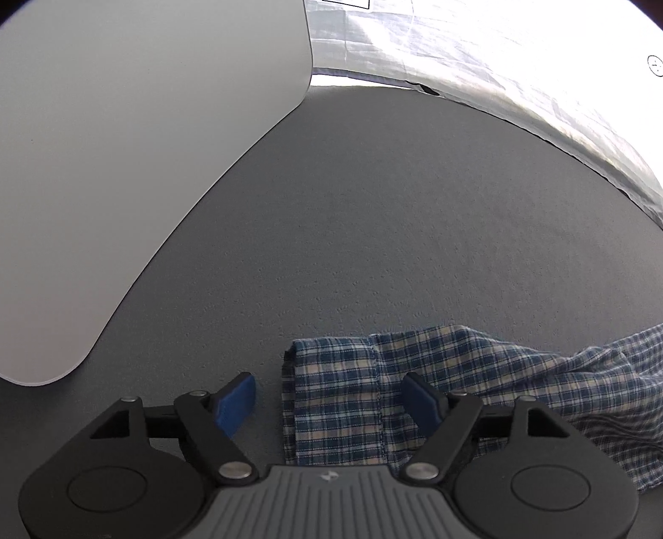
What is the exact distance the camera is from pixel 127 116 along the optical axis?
0.13 m

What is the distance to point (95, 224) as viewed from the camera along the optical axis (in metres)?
0.14

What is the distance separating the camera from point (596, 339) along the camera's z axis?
0.16 metres

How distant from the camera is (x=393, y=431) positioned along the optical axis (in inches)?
4.87

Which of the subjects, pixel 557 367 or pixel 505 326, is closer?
pixel 557 367

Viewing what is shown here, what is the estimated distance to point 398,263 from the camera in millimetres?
182

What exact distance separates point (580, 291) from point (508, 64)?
0.855 feet

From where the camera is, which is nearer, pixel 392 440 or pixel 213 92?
pixel 392 440

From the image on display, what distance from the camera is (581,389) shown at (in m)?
0.12

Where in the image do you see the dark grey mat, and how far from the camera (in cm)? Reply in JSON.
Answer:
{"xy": [413, 216], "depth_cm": 20.3}

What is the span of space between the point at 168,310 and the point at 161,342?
0.02 metres

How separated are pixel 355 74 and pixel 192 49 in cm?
20.3

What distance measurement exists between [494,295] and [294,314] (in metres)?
0.12

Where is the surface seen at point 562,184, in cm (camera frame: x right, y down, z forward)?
(22.6, -9.1, 24.5)

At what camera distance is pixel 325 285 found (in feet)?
0.57

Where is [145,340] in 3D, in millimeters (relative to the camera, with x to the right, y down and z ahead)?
(-104, 37, 153)

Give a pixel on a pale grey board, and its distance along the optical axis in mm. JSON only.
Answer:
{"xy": [117, 165], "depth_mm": 139}

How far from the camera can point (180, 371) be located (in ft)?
0.47

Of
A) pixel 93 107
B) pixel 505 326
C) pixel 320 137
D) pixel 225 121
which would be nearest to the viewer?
pixel 93 107
